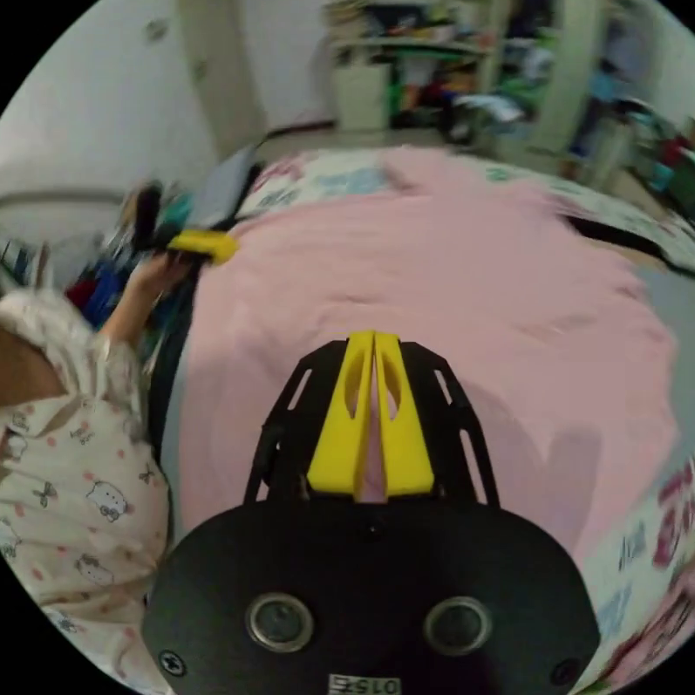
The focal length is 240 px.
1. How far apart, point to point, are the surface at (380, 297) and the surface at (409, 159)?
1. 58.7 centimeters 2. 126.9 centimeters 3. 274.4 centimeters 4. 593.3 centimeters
1
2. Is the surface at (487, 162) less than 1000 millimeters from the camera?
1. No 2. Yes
2
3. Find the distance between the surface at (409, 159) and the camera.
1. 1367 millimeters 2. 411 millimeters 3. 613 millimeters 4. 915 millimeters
3
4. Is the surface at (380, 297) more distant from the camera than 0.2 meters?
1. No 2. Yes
2
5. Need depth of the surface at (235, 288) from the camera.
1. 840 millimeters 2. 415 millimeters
2
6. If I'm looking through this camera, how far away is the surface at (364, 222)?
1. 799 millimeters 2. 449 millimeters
2
